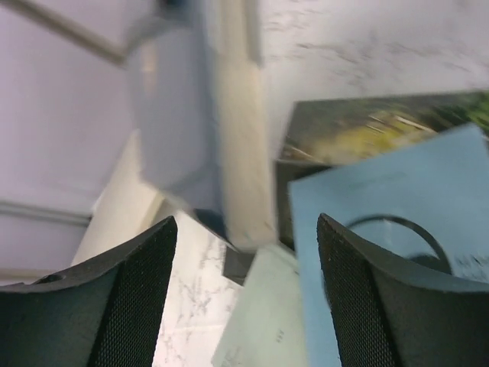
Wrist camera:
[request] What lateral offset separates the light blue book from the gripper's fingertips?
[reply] Right 5 inches.
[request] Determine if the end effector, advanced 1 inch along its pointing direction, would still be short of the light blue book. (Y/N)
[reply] Y.
